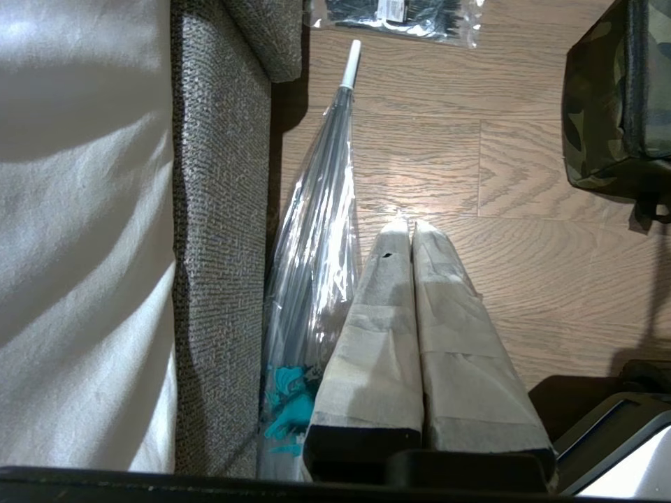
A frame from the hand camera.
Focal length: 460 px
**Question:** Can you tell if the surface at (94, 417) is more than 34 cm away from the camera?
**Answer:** No

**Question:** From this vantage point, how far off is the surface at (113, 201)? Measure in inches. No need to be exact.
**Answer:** ~9 in

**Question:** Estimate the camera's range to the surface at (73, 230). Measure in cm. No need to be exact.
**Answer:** ~19 cm

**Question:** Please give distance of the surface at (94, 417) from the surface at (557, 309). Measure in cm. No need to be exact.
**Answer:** ~56 cm

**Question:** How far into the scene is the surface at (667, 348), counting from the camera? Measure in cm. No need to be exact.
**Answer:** ~58 cm

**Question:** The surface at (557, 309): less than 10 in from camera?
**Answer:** No

